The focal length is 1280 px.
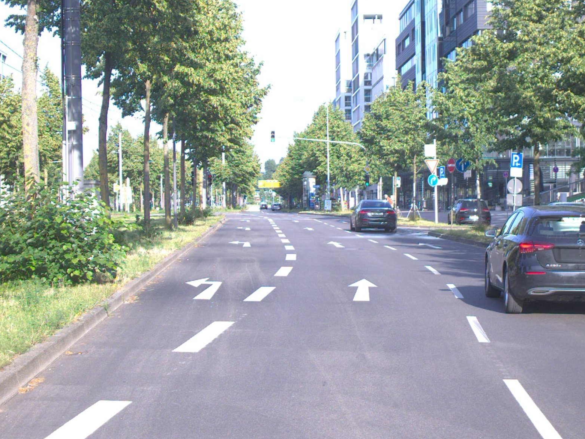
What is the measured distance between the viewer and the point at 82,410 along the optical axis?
9323 mm

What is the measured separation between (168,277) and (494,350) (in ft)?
37.2

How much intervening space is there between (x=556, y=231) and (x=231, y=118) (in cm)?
3379

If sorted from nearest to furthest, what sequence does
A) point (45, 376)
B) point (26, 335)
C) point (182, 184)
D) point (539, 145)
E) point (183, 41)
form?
point (45, 376) → point (26, 335) → point (183, 41) → point (539, 145) → point (182, 184)

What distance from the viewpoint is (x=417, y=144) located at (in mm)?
68681

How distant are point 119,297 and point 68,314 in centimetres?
398

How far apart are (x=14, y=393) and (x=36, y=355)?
172cm

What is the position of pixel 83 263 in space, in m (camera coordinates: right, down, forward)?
(-3.07, 0.65, 18.82)

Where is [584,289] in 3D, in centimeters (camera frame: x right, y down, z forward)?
(363, 87, 1603)

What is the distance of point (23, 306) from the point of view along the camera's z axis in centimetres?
1509

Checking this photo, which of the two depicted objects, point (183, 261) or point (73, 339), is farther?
point (183, 261)

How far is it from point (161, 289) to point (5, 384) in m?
11.5

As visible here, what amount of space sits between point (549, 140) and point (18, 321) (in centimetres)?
2629

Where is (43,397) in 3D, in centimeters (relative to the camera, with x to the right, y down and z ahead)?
(-191, 136, 986)

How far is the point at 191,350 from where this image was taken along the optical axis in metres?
13.0

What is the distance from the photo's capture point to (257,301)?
61.8 ft

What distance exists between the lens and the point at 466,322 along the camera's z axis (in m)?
16.1

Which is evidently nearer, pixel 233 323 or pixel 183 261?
pixel 233 323

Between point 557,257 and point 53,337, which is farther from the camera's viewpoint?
point 557,257

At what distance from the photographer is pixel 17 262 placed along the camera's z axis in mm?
18349

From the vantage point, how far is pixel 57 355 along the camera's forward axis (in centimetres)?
1158

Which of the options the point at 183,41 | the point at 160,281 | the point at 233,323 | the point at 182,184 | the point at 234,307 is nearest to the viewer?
the point at 233,323

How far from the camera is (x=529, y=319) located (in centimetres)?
1657
